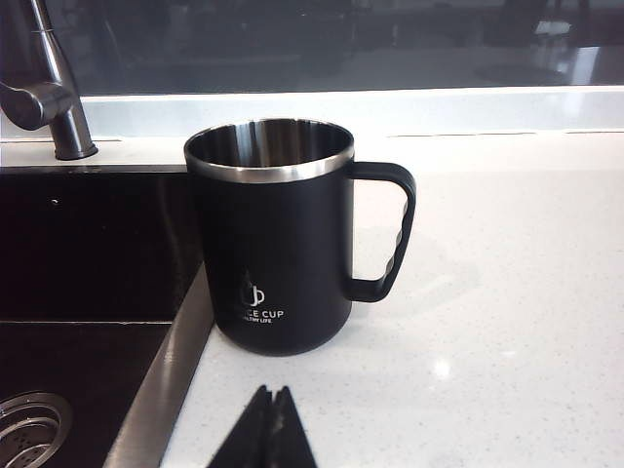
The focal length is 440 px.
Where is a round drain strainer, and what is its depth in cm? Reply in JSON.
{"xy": [35, 419], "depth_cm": 45.5}
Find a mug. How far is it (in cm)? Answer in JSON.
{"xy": [271, 179], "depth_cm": 18.5}
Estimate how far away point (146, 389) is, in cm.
22.0
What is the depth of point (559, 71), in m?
0.568
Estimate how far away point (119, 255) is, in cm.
51.9
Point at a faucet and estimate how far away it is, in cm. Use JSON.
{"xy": [49, 101], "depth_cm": 47.7}
